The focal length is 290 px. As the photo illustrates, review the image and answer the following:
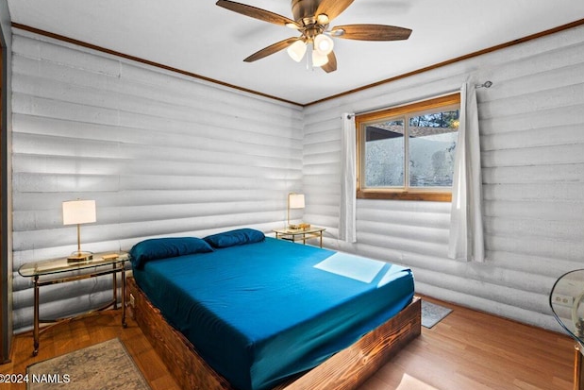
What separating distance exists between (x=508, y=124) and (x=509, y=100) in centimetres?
23

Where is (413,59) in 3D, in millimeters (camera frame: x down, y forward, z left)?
(-1493, 3151, -1349)

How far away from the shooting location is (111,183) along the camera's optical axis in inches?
119

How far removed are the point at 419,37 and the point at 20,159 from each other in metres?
3.76

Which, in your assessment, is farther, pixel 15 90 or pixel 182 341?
pixel 15 90

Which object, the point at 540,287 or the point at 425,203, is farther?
the point at 425,203

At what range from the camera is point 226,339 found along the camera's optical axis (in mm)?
1502

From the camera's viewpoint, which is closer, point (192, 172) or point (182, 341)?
point (182, 341)

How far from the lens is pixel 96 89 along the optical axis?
2.94 meters

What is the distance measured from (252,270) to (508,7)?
117 inches

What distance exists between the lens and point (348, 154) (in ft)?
13.6

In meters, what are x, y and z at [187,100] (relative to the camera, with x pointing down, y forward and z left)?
(-1.18, 3.60, 1.31)

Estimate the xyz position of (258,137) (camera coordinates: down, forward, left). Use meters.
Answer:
(-0.88, 4.36, 0.50)

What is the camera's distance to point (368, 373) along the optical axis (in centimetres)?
196

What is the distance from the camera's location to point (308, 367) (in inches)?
62.2

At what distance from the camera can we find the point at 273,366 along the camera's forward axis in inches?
56.6

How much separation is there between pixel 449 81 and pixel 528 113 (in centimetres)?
88

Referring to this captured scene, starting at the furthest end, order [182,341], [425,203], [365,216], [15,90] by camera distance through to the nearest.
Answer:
[365,216] > [425,203] > [15,90] > [182,341]

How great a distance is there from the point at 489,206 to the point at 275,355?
2.67m

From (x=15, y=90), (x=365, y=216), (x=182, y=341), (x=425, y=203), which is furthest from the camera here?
(x=365, y=216)

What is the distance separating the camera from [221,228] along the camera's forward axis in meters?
3.92

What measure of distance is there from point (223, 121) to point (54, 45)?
1.82m

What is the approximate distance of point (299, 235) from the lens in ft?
14.5
